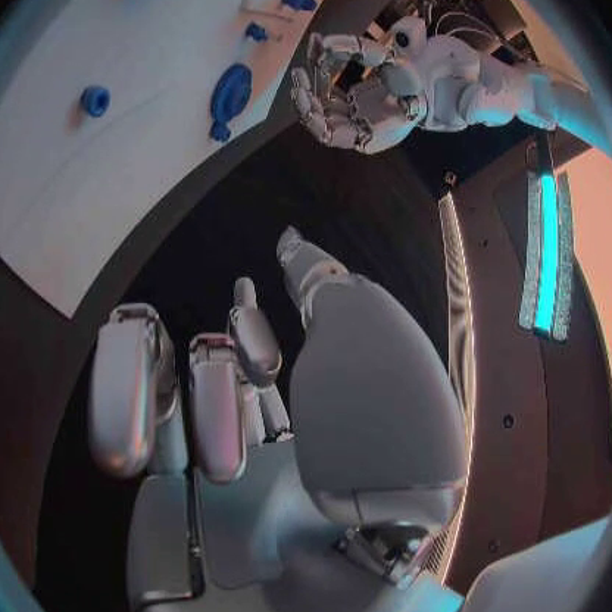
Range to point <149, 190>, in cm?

15.3

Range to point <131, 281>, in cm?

20.2

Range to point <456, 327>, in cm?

174.0

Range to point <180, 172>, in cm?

18.9

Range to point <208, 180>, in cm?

28.9

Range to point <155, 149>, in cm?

12.8

